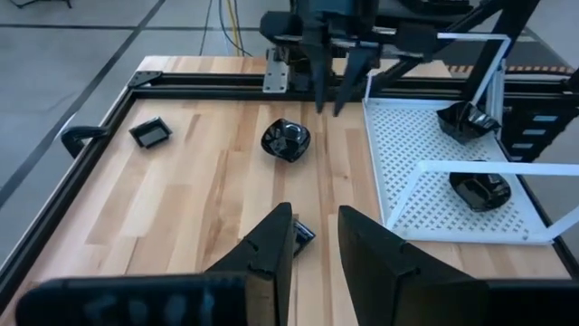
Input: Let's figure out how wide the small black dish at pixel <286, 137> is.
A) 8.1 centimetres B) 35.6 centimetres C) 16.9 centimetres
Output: A
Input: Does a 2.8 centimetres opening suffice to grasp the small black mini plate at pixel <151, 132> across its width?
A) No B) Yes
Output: A
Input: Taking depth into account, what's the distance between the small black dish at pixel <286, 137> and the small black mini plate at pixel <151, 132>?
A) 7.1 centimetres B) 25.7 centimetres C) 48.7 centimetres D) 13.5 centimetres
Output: B
